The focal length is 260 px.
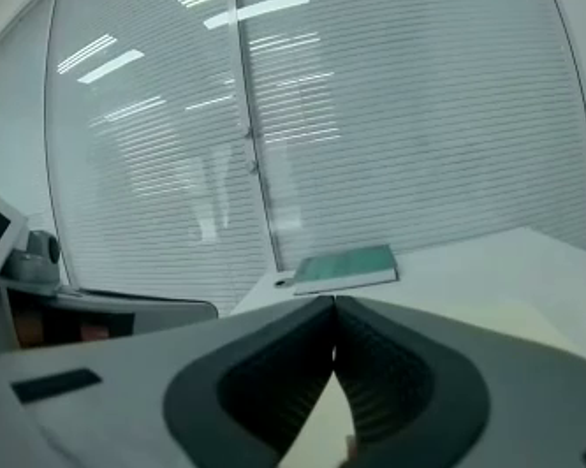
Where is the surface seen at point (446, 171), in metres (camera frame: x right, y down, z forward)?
(0.433, -0.160, 0.662)

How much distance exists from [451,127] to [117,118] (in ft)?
3.889

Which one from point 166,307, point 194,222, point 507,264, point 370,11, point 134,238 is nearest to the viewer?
point 166,307

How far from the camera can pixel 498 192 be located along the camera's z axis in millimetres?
638

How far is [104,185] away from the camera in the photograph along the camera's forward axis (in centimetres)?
98.7

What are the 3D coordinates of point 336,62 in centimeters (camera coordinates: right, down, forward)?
(11.9, -48.9, 65.0)

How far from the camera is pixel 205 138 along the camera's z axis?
2.657ft

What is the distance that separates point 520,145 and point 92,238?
65.00 inches

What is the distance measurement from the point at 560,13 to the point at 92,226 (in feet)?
6.461

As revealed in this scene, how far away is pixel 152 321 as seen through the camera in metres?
0.159

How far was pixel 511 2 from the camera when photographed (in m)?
0.441

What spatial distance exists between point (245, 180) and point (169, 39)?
0.592 meters

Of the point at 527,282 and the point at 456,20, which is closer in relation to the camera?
the point at 527,282

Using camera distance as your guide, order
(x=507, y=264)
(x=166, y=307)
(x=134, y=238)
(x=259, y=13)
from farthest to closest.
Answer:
(x=134, y=238)
(x=259, y=13)
(x=507, y=264)
(x=166, y=307)

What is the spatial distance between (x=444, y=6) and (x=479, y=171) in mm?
521

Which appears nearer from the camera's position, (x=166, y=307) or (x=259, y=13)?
(x=166, y=307)

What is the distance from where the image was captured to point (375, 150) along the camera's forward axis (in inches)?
27.46

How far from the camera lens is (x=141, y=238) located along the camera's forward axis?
3.254 ft

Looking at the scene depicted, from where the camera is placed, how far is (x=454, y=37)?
1.759 ft

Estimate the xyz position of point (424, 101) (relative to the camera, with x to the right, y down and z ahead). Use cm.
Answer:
(37.0, -36.0, 61.9)

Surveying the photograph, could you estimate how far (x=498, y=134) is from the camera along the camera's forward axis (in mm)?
589

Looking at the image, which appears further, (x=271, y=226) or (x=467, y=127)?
(x=271, y=226)

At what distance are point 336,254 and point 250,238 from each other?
27.4cm
